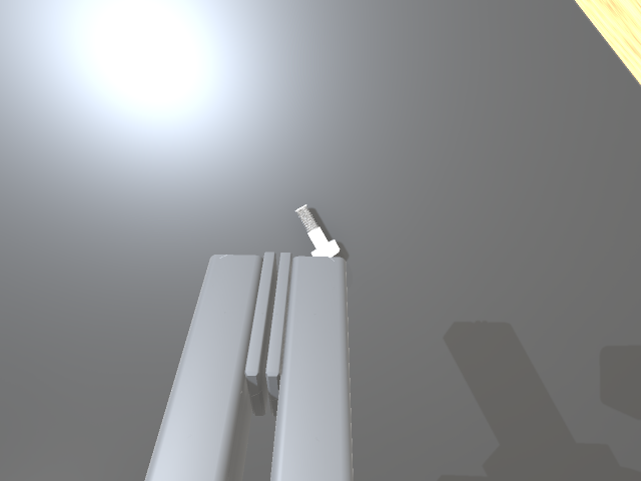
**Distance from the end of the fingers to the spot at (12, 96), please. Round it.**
0.25 metres

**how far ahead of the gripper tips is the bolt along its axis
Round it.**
0.11 metres

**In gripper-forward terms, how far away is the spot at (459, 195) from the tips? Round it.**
0.13 metres

